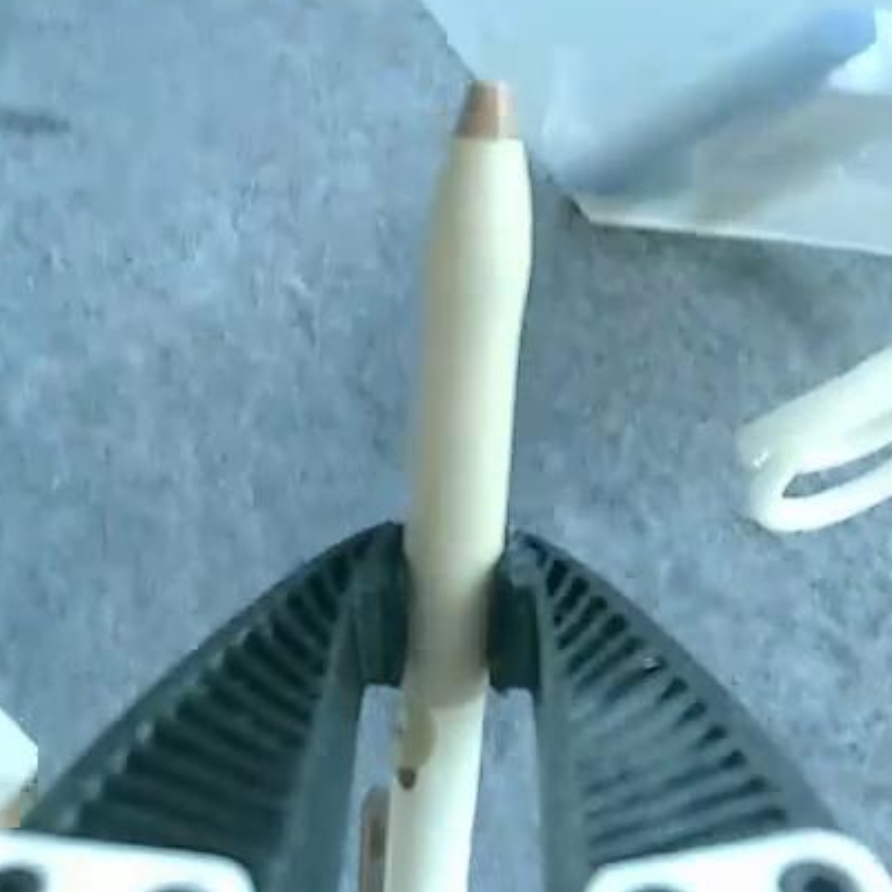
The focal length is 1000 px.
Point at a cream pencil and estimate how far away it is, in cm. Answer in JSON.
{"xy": [466, 343], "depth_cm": 11.2}
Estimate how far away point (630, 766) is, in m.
0.086
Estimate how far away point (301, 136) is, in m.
0.330
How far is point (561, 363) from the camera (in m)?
0.297
